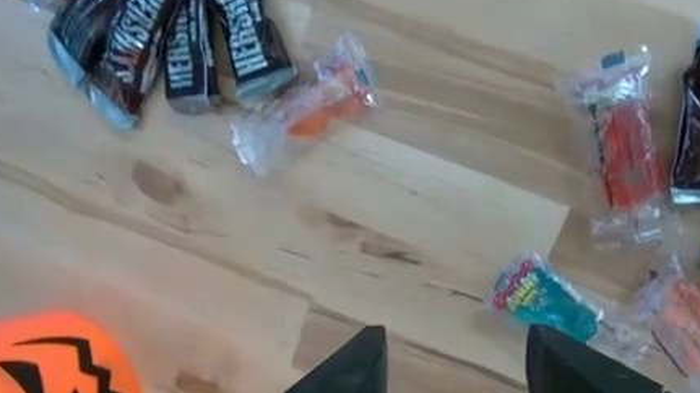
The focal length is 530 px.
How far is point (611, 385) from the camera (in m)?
0.077
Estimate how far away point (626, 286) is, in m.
0.239
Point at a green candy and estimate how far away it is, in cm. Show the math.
Pixel: (544, 296)
Edges: (501, 274), (599, 323)
Size in the image = sqrt((599 - 501)^2 + (323 - 274)^2) = 110 px
Real size ≈ 5.0 cm
Depth = focal length * real size / size in the image = 530 * 5.0 / 110 = 24.1 cm
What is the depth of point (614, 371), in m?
0.083
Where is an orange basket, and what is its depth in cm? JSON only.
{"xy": [8, 390], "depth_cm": 23.3}
